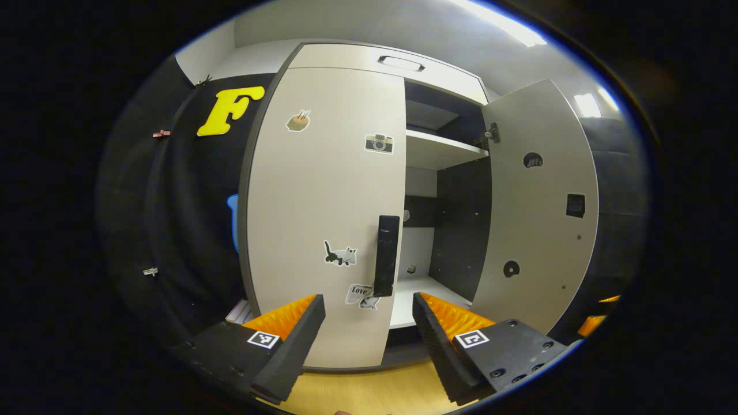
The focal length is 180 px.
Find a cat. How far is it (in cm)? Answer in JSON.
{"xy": [344, 255], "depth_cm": 28.5}
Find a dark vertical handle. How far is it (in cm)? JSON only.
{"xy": [388, 237], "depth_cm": 26.0}
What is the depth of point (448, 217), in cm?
56.9
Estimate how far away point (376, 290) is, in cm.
26.4
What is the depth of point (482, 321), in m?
0.079
